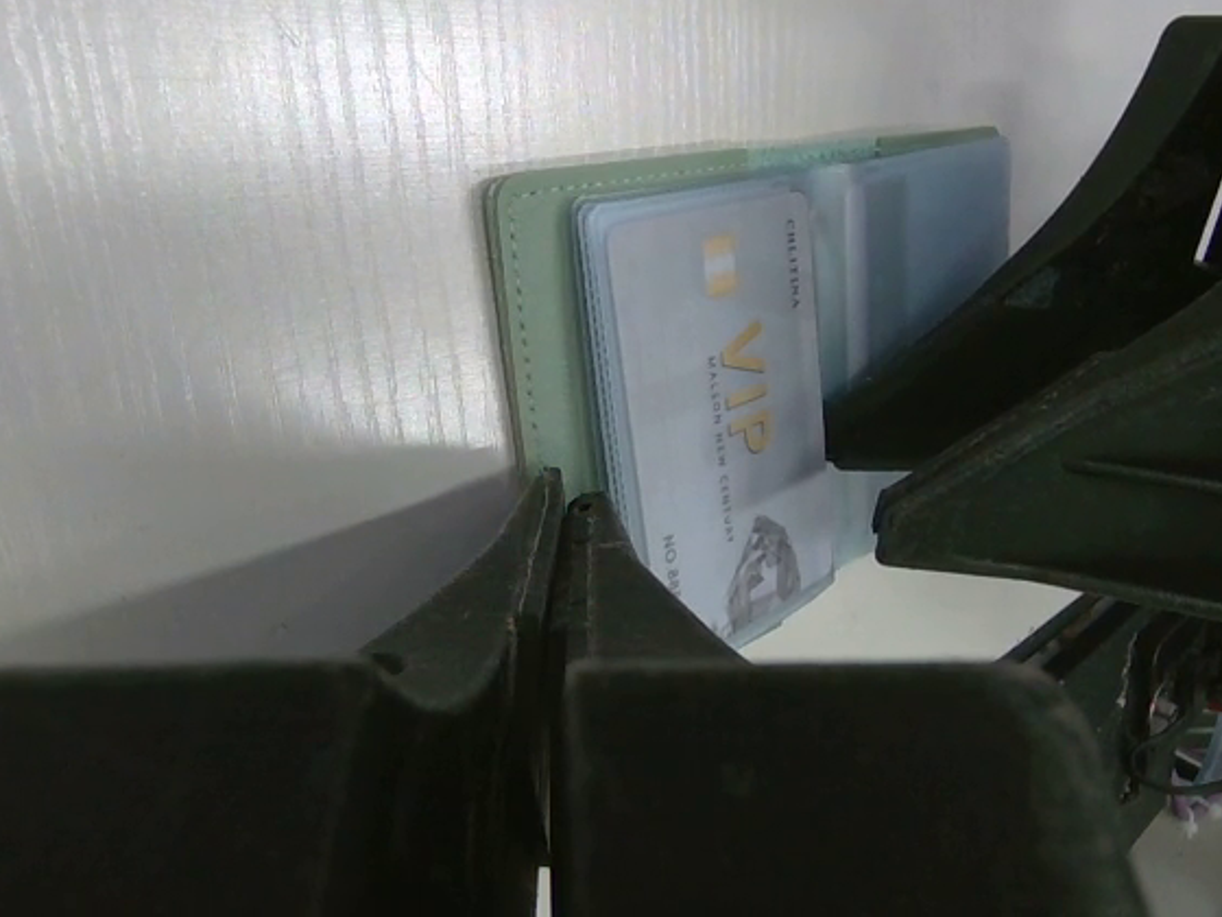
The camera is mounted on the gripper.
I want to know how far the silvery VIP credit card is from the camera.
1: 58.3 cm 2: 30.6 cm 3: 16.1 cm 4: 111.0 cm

3

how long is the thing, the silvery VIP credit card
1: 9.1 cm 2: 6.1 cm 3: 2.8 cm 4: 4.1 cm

1

